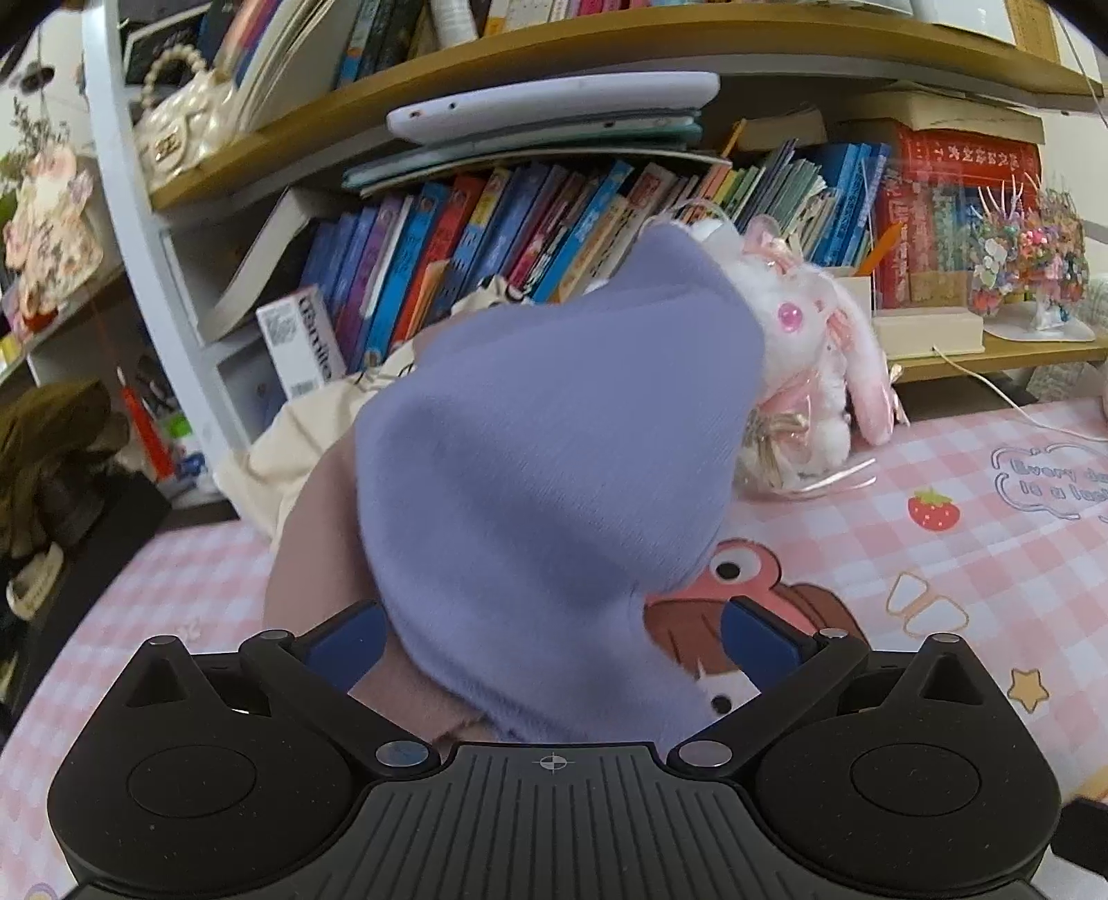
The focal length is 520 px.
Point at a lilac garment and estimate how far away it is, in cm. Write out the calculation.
Pixel: (555, 444)
Edge pixels: (356, 451), (728, 501)
Size in the image = sqrt((728 - 356)**2 + (501 - 451)**2) = 375 px
Physical size ~ 14.0 cm
Depth = focal length * physical size / size in the image = 520 * 14.0 / 375 = 19.4 cm
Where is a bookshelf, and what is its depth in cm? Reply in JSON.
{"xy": [485, 229], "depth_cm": 39.2}
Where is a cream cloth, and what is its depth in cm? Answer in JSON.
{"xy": [305, 444], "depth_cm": 38.3}
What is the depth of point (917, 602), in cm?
21.6
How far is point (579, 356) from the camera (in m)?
0.184
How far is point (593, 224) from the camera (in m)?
0.380
